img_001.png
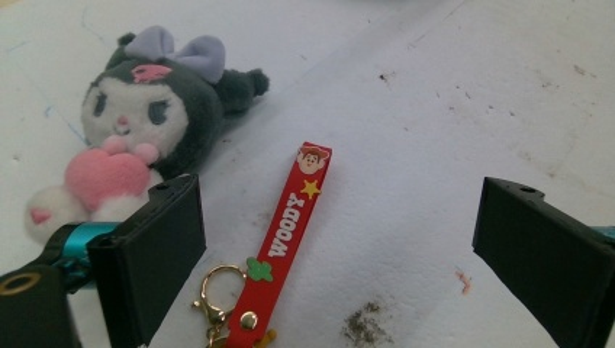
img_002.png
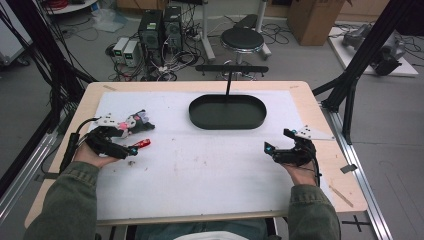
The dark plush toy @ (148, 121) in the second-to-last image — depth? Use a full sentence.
The camera depth at the dark plush toy @ (148, 121) in the second-to-last image is 14 cm.
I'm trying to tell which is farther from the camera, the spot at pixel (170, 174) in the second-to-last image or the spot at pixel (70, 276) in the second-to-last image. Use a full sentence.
Given the spot at pixel (170, 174) in the second-to-last image and the spot at pixel (70, 276) in the second-to-last image, the farther one from the lens is the spot at pixel (170, 174) in the second-to-last image.
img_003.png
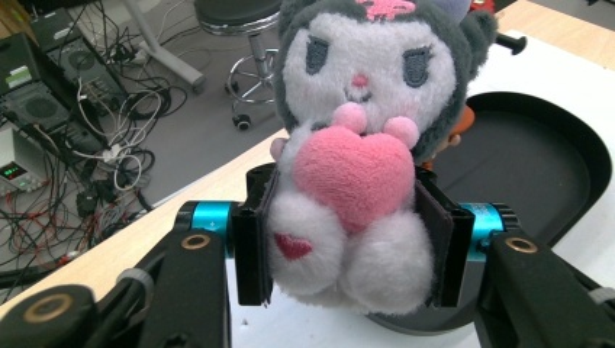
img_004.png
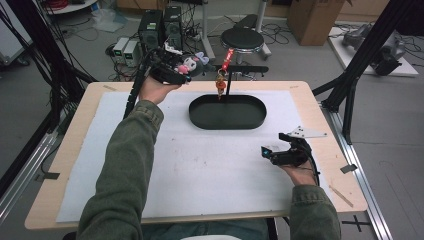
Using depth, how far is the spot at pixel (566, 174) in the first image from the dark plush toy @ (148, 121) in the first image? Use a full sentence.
The distance from the spot at pixel (566, 174) in the first image to the dark plush toy @ (148, 121) in the first image is 23 cm.
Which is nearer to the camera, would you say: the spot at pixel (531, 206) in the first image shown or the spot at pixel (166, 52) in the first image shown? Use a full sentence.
Of the spot at pixel (166, 52) in the first image shown and the spot at pixel (531, 206) in the first image shown, the one nearer the lens is the spot at pixel (531, 206) in the first image shown.
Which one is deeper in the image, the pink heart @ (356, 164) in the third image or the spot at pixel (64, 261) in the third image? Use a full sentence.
As for the spot at pixel (64, 261) in the third image and the pink heart @ (356, 164) in the third image, the farther away is the spot at pixel (64, 261) in the third image.
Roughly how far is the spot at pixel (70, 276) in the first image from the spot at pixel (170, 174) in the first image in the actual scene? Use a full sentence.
The estimated distance from the spot at pixel (170, 174) in the first image to the spot at pixel (70, 276) in the first image is 8 cm.
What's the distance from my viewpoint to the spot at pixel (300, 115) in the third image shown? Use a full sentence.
The photo places the spot at pixel (300, 115) in the third image shown at a depth of 9 cm.
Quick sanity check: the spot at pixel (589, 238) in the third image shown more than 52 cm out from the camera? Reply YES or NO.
NO
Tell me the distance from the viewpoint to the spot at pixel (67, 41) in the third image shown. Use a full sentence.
The spot at pixel (67, 41) in the third image shown lies at roughly 113 cm from the camera.
